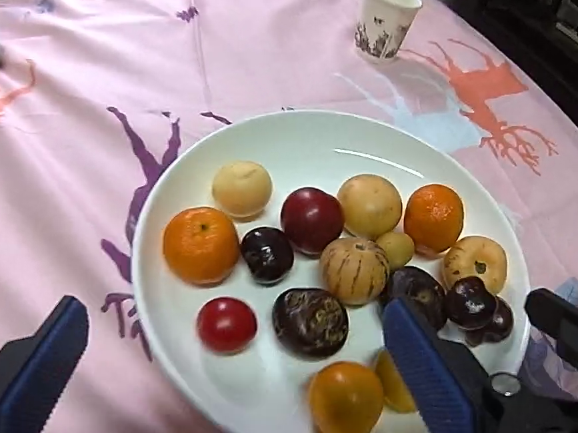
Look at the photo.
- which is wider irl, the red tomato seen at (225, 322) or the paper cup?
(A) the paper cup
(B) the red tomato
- (A) the paper cup
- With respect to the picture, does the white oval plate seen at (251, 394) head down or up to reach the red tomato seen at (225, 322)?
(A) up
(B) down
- (A) up
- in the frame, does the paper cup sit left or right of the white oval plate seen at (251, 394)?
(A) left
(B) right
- (B) right
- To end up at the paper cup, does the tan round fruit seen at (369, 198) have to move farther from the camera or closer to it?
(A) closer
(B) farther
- (B) farther
